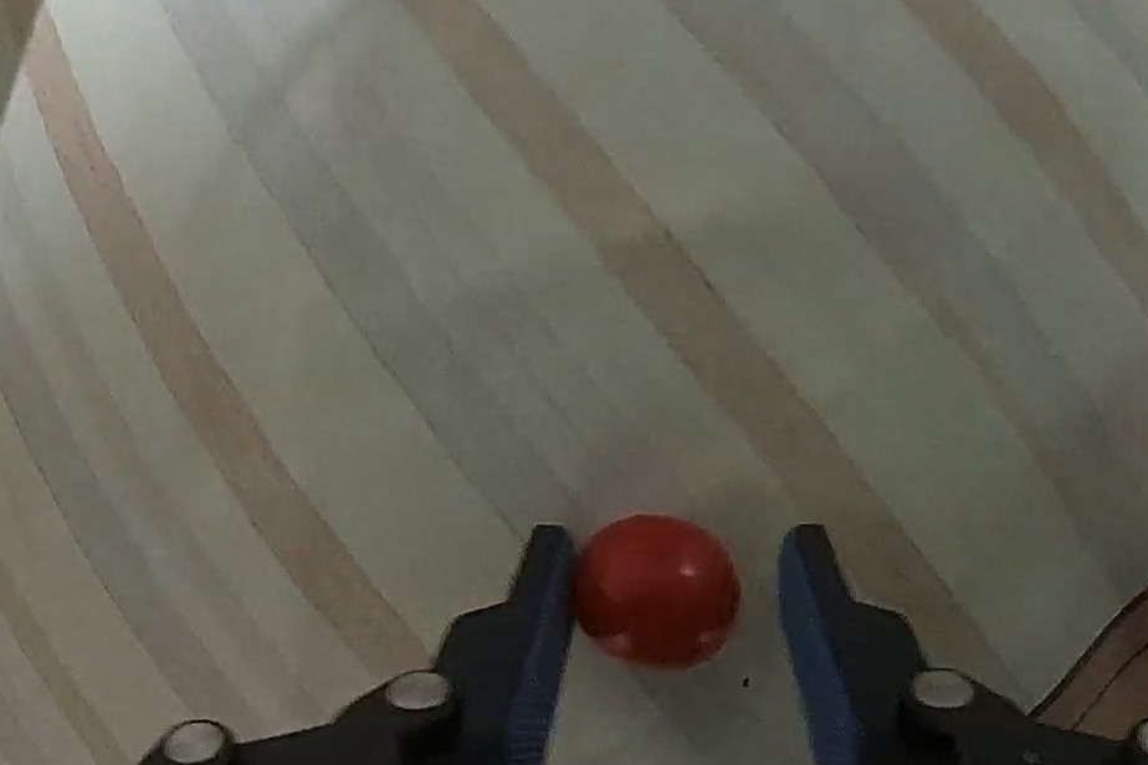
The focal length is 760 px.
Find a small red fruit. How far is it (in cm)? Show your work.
Position in the image: (656, 592)
Edges: (637, 662), (673, 518)
Size in the image = √((673 − 637)² + (662 − 518)²) = 148 px
Real size ≈ 2.3 cm
Distance = focal length × real size ÷ size in the image = 760 × 2.3 ÷ 148 = 11.8 cm
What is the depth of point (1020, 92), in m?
0.133
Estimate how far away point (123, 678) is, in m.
0.122
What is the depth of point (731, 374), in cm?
12.8
